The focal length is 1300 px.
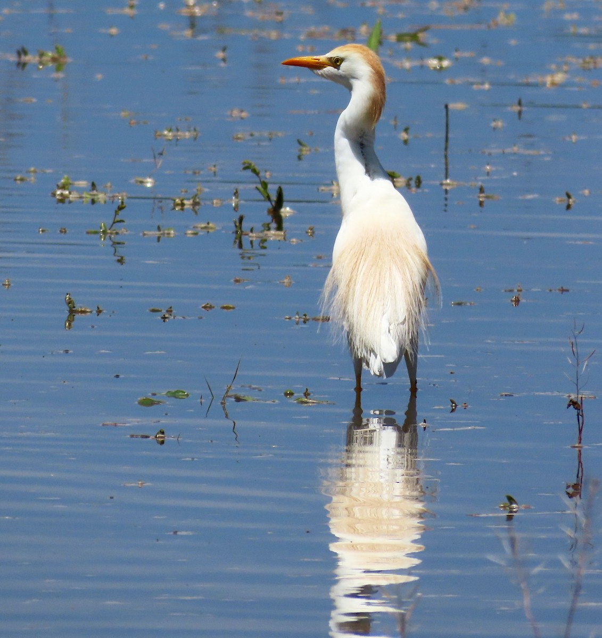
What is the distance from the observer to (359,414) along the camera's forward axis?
699cm

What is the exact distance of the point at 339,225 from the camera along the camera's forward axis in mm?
11523

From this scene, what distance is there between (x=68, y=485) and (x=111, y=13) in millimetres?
25719

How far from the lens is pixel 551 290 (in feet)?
31.4

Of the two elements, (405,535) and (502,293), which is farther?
(502,293)

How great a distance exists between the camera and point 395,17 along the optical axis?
101ft

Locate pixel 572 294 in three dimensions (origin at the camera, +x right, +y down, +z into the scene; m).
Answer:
(1.97, -0.18, 9.43)

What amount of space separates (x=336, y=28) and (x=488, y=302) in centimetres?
1915

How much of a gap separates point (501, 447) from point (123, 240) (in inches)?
201

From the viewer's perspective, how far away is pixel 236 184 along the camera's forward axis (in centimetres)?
1308

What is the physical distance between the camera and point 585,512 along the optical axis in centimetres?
501

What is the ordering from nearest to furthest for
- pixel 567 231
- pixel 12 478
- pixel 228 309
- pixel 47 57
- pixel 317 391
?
pixel 12 478
pixel 317 391
pixel 228 309
pixel 567 231
pixel 47 57

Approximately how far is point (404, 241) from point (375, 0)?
96.2 feet

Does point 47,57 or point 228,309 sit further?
point 47,57

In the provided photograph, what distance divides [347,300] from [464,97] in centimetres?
1233

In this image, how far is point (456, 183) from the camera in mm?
13250

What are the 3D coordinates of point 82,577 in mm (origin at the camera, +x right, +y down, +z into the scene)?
(-792, 939, 4703)

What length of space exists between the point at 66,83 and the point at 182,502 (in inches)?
568

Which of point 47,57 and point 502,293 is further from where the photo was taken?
point 47,57

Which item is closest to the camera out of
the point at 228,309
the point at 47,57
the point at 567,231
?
the point at 228,309

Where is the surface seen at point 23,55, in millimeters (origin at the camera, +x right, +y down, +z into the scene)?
(-4532, -4311, 21188)

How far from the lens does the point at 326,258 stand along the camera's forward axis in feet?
34.0

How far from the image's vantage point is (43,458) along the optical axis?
19.4 ft
